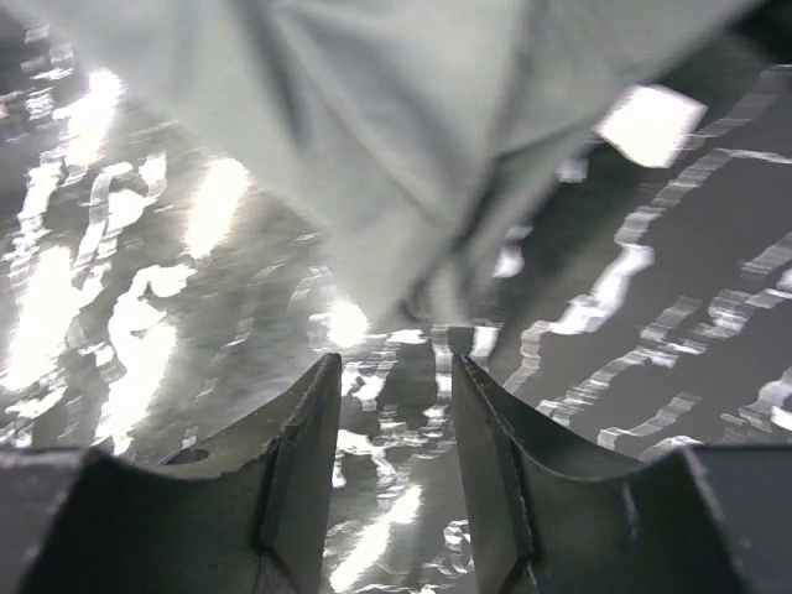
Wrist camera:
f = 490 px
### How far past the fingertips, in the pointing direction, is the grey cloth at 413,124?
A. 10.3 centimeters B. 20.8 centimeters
A.

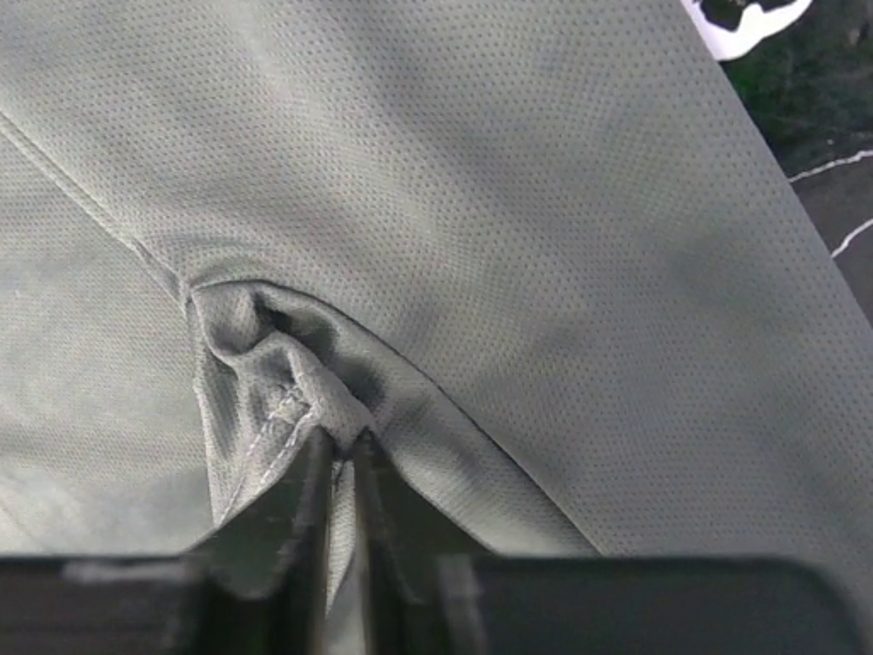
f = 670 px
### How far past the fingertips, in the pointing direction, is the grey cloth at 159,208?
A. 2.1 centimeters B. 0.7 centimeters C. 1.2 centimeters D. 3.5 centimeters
D.

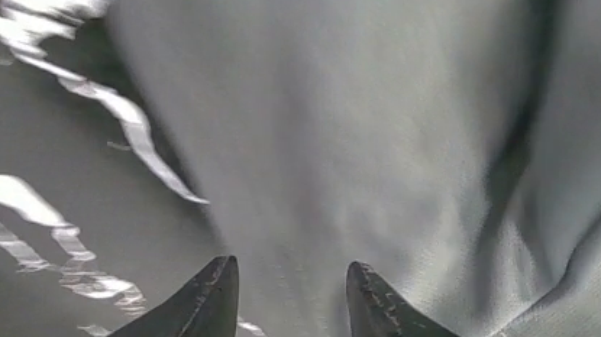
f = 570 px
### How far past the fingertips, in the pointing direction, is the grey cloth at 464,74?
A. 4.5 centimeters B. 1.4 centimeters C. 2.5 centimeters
A.

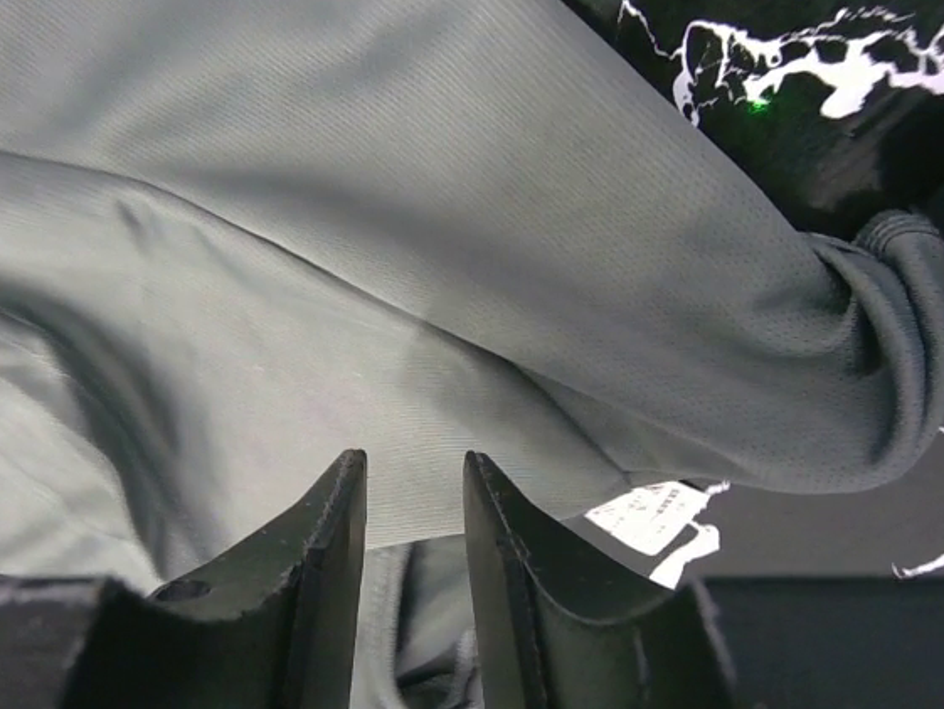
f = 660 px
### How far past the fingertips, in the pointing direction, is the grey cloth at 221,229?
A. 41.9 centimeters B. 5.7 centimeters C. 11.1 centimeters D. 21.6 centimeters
B.

